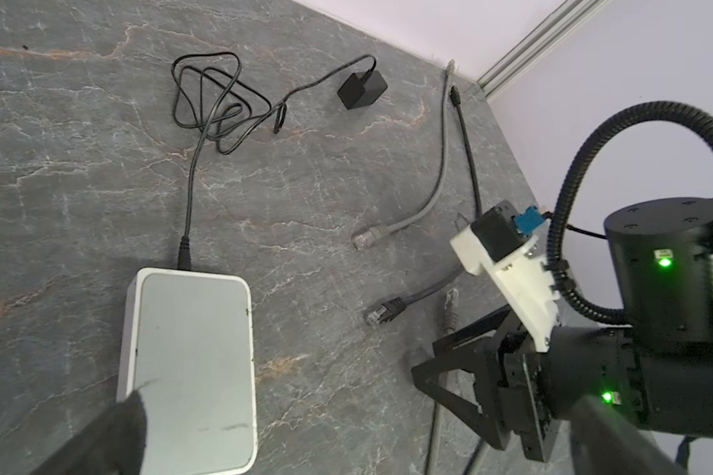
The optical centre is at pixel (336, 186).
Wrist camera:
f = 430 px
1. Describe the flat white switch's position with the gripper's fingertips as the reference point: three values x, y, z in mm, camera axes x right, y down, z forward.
-84, 45, 142
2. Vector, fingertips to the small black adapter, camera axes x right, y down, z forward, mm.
19, -149, 383
